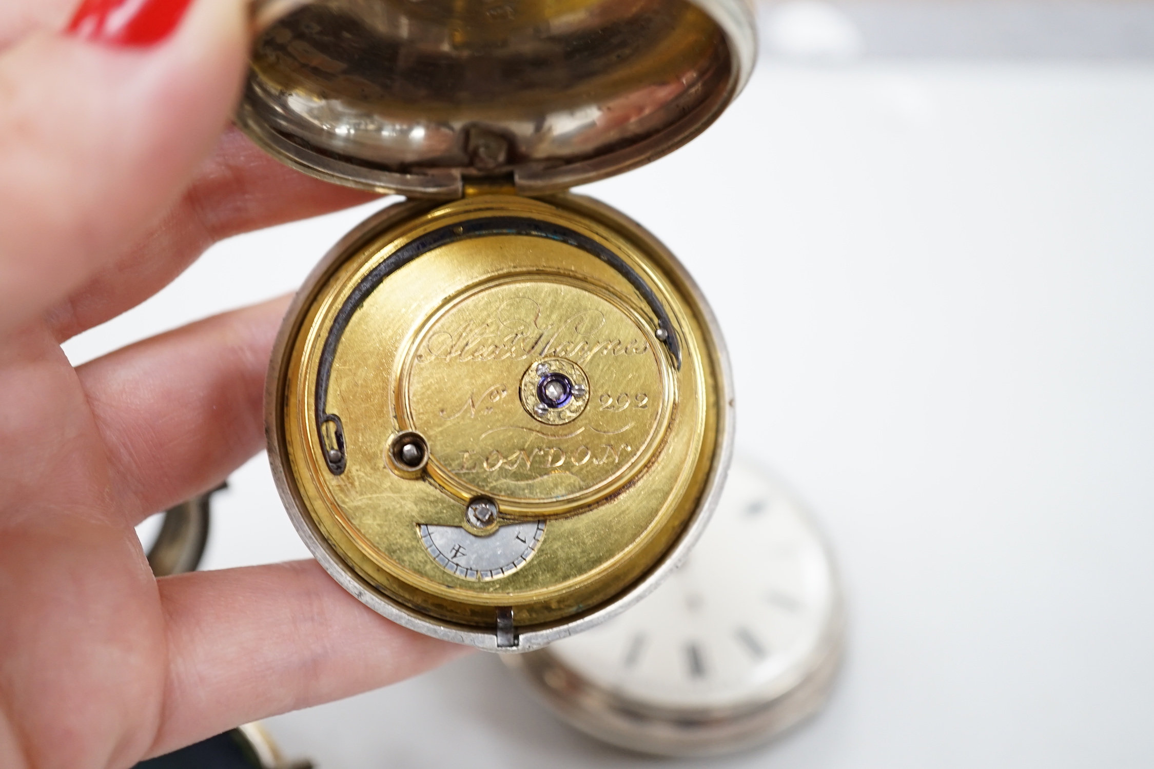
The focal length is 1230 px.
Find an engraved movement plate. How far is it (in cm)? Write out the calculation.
Position in the image: (500, 409)
Opposite edges: (278, 427), (721, 389)
Span in pixels = √((721 − 278)² + (427 − 389)²) = 445 px
True span ≈ 4.5 cm
Distance from the camera = focal length × true span / span in pixels = 1230 × 4.5 / 445 = 12.4 cm
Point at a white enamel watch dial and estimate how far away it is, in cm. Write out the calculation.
Position in the image: (710, 637)
Opposite edges: (585, 730), (827, 550)
Span in pixels = √((827 − 585)² + (730 − 550)²) = 302 px
True span ≈ 3.9 cm
Distance from the camera = focal length × true span / span in pixels = 1230 × 3.9 / 302 = 15.9 cm
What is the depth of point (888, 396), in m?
0.189
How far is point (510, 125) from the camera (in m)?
0.130
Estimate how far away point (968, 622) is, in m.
0.173
